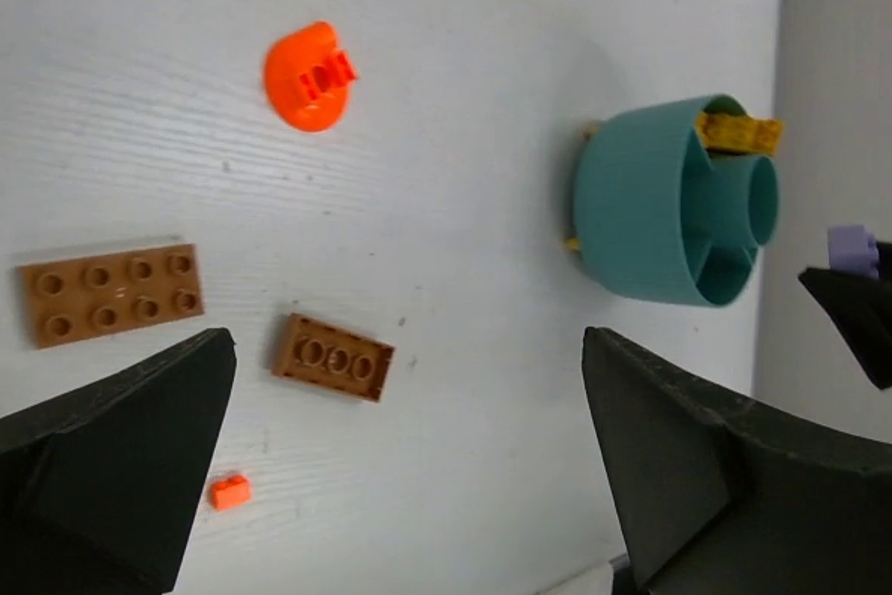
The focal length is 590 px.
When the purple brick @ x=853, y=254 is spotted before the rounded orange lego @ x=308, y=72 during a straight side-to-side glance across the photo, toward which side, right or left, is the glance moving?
Left.
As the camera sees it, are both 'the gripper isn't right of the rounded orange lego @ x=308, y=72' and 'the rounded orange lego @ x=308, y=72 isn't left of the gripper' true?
No.
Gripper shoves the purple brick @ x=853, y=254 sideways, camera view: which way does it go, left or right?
Right.
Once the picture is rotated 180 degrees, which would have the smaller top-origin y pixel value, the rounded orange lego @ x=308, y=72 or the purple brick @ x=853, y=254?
The purple brick.
